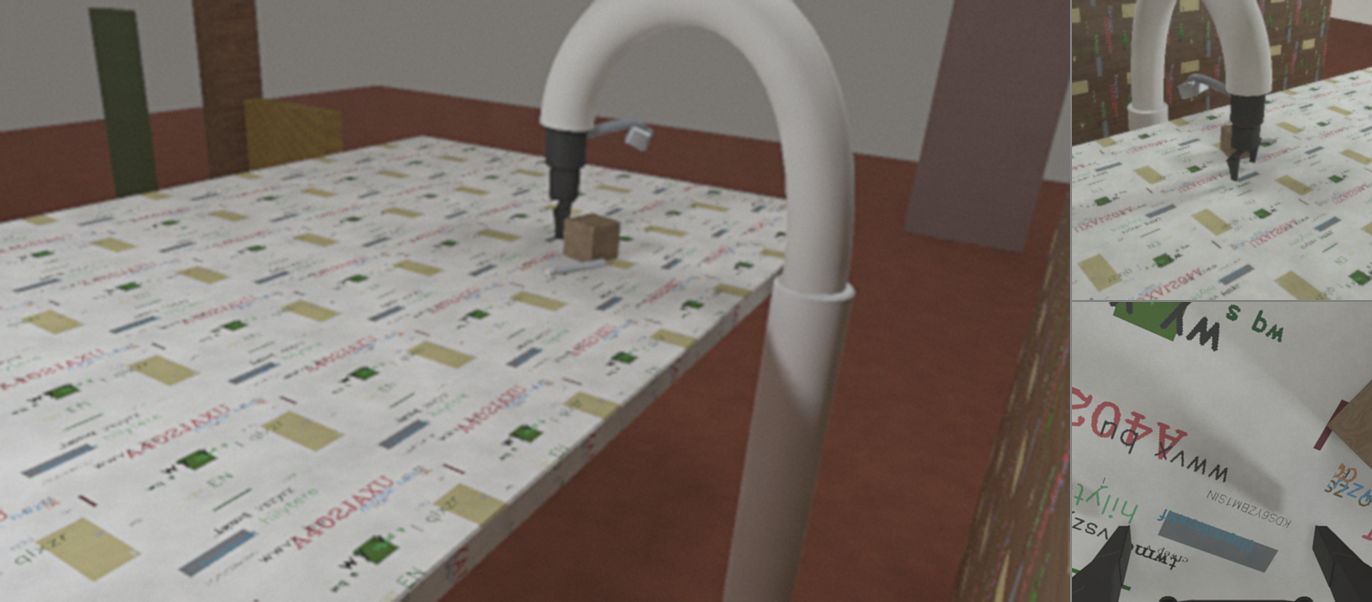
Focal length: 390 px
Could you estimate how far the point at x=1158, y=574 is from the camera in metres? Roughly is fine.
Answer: 0.16 m
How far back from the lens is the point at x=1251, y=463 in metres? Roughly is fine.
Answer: 0.15 m
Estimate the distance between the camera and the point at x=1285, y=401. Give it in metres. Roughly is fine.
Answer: 0.14 m
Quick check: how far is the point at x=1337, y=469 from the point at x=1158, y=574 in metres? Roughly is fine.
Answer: 0.09 m
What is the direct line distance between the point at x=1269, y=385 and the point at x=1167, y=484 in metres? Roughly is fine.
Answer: 0.05 m
